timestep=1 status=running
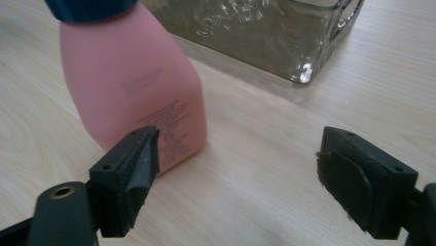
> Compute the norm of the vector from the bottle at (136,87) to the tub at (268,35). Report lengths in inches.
5.6
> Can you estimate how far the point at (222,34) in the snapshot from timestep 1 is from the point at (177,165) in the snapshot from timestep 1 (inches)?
5.8
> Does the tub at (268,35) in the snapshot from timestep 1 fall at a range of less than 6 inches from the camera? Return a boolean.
False
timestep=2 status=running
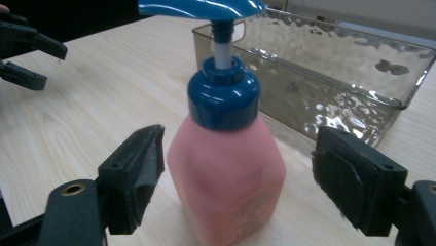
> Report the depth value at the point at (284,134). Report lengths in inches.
10.4
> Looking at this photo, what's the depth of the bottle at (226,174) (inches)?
4.7
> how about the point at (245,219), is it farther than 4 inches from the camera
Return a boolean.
True
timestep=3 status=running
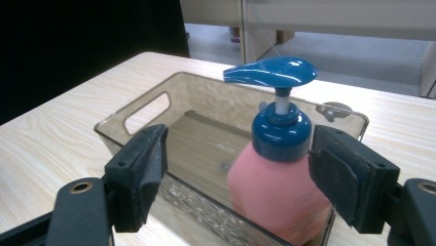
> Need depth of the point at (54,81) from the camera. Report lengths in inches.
38.9
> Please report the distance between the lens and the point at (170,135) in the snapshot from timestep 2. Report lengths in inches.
10.6
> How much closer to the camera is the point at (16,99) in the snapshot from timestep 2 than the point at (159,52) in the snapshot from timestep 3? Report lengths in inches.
45.6
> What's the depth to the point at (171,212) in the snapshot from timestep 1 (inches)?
6.0
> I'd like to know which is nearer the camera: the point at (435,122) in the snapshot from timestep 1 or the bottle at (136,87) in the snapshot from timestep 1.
bottle at (136,87) in the snapshot from timestep 1
